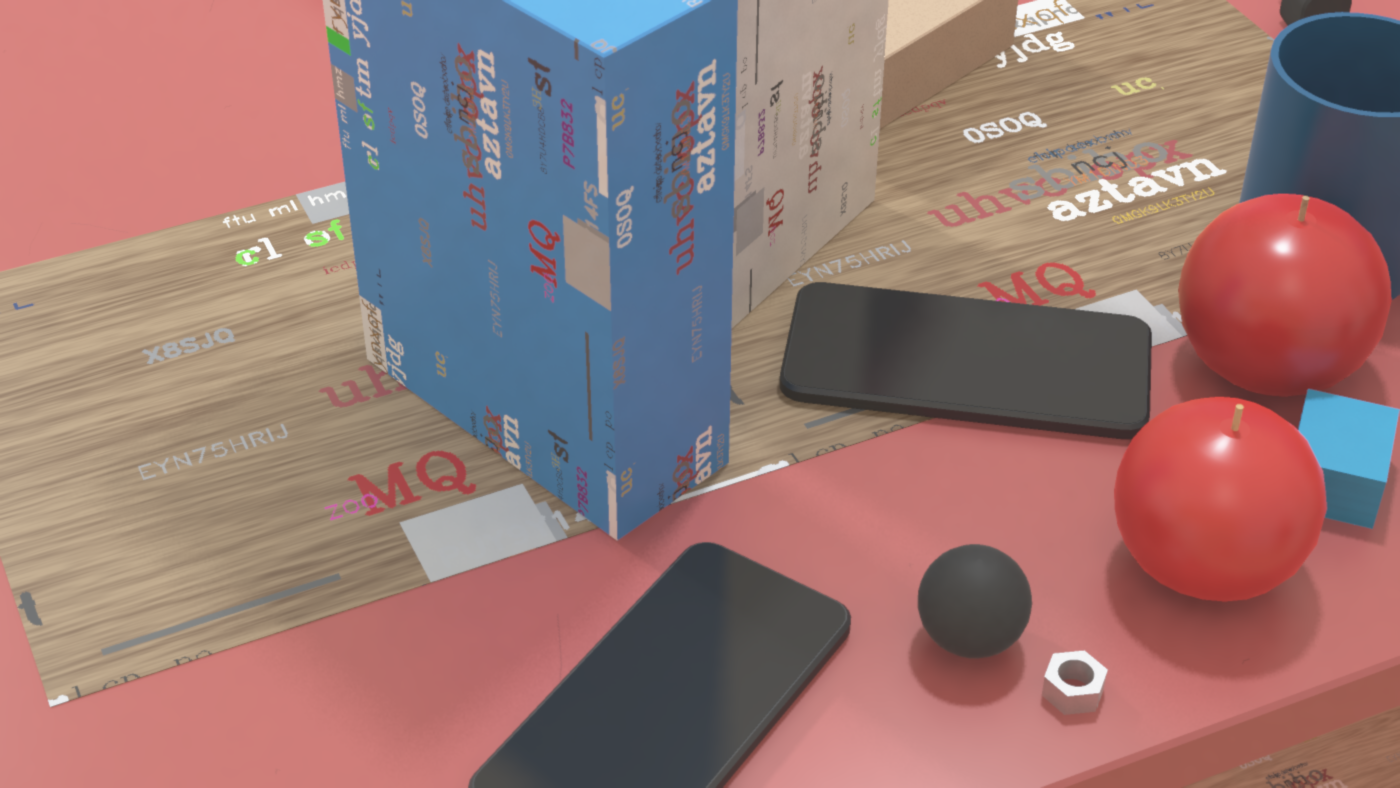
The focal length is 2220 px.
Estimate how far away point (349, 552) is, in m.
0.82
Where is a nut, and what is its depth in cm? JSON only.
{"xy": [1079, 671], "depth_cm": 77.1}
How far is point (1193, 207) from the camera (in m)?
0.98
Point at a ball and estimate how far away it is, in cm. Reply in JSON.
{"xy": [974, 601], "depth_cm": 75.5}
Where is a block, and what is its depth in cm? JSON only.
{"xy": [1350, 452], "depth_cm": 82.7}
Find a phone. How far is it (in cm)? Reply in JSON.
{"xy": [969, 360], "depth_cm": 88.9}
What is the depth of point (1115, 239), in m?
0.96
